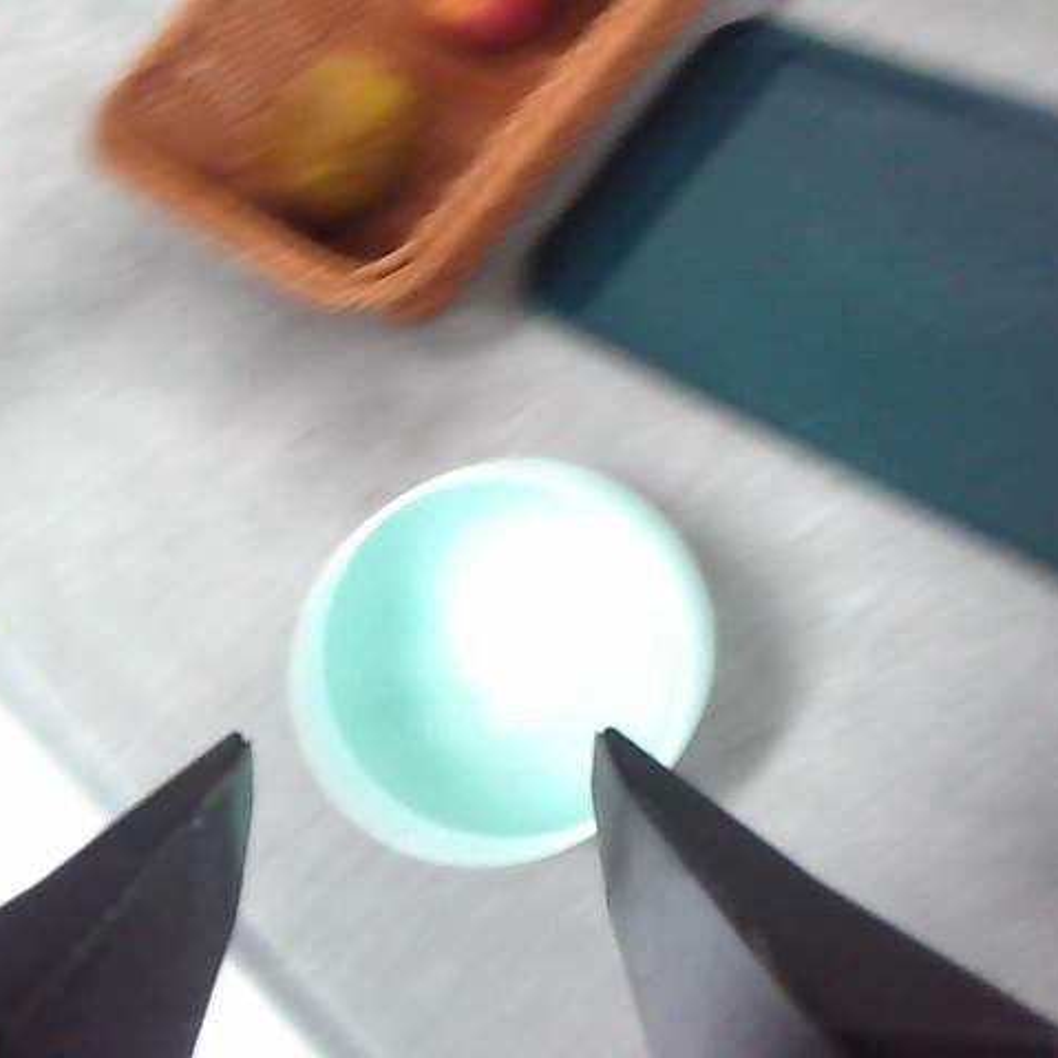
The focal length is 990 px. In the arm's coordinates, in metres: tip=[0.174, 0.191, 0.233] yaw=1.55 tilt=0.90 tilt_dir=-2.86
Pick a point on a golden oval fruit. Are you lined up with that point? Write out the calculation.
Golden oval fruit: pixel (336, 131)
Where the gripper would land if lowered straight down: (660, 930)
Offset right in the picture ~ -0.087 m
Offset up in the picture ~ 0.289 m
Picture right, in the arm's axes = (cos(yaw), sin(yaw)) = (cos(1.55), sin(1.55)) = (0.021, 1.000)
Picture up, in the arm's axes = (-sin(yaw), cos(yaw)) = (-1.000, 0.021)
Move = offset right * picture right + offset up * picture up = -0.087 * (0.021, 1.000) + 0.289 * (-1.000, 0.021) = (-0.291, -0.081) m
Goal = tip + move = (0.174, 0.191) + (-0.291, -0.081) = (-0.117, 0.110) m
Distance to move = sqrt((-0.291)**2 + (-0.081)**2) = 0.302 m
Lined up (within 0.02 m)? 0.302 >= 0.02, so no
